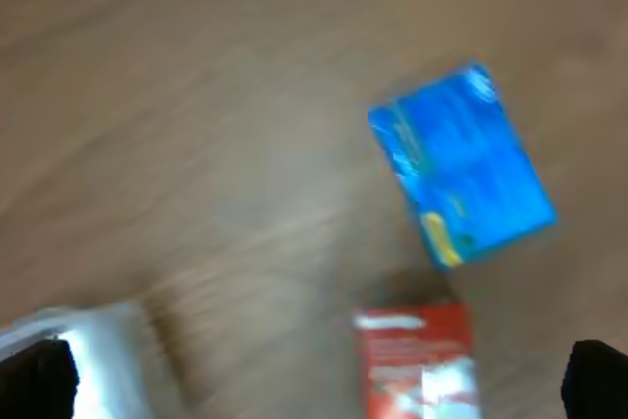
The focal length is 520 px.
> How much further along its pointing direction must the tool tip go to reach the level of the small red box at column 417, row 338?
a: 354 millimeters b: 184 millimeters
b: 184 millimeters
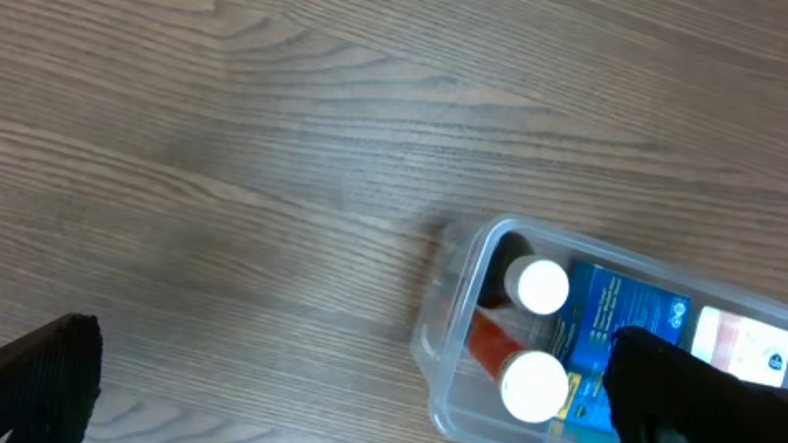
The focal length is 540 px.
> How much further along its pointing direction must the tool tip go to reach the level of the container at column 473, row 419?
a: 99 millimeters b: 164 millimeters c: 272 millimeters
b: 164 millimeters
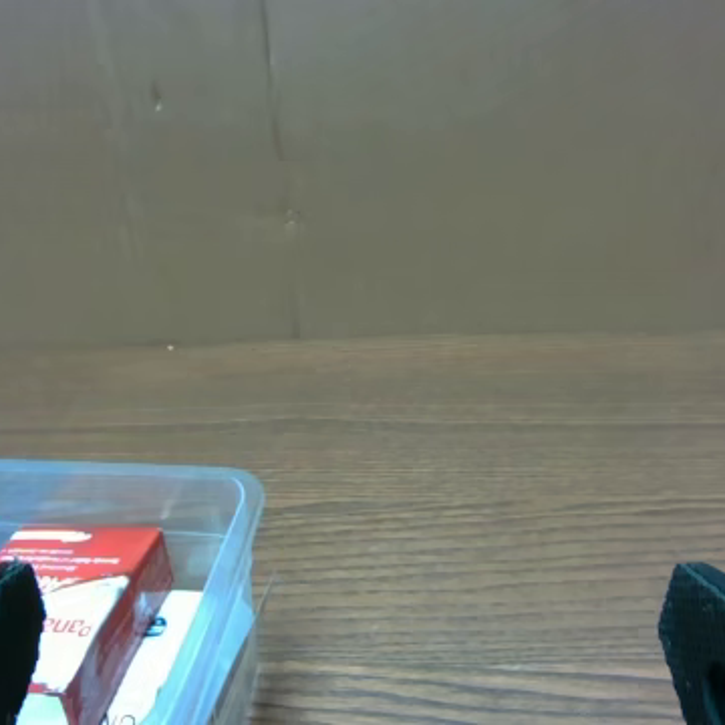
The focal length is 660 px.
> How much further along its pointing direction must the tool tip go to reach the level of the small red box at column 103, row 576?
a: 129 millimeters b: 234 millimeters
a: 129 millimeters
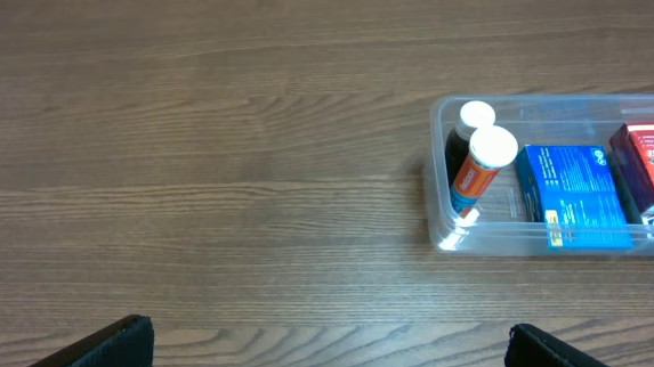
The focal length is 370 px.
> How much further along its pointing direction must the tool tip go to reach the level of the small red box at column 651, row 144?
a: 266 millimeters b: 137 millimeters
a: 266 millimeters
